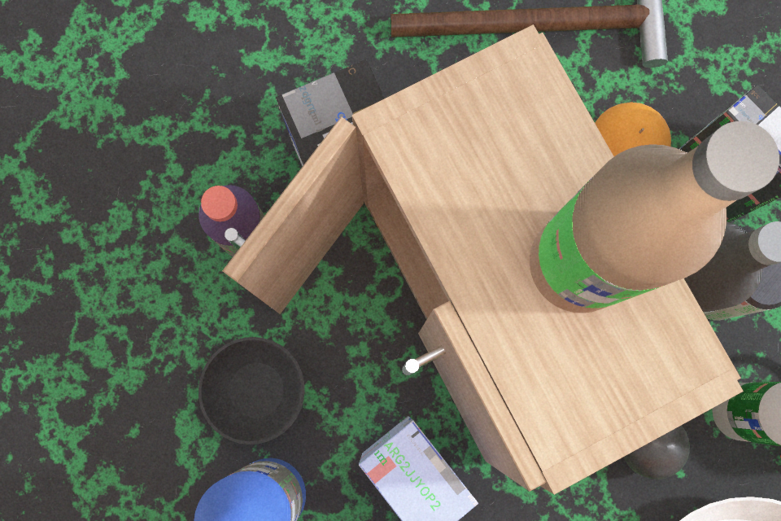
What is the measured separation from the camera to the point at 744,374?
0.927 m

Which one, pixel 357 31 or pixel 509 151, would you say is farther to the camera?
pixel 357 31

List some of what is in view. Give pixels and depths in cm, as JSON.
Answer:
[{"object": "hammer", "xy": [545, 22], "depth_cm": 95.9}]

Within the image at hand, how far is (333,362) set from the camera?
0.926 m

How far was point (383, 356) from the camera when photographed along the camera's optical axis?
92.7 cm

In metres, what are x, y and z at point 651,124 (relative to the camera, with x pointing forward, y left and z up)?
(0.888, -0.264, 0.137)

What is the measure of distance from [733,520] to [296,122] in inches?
23.49

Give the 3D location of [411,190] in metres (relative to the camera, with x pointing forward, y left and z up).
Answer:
(0.665, -0.016, 0.053)

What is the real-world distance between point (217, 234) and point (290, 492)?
9.65 inches

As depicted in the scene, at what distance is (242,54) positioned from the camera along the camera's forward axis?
97.5cm

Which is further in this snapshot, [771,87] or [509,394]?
[771,87]

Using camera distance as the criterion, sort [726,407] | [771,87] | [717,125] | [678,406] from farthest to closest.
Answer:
[771,87]
[726,407]
[717,125]
[678,406]

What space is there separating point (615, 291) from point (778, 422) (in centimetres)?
35.0

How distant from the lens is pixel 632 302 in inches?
25.74

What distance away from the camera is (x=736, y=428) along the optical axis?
0.869 metres

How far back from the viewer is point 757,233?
0.647 metres

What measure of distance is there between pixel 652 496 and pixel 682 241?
552mm

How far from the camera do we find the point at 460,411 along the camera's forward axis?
904 mm
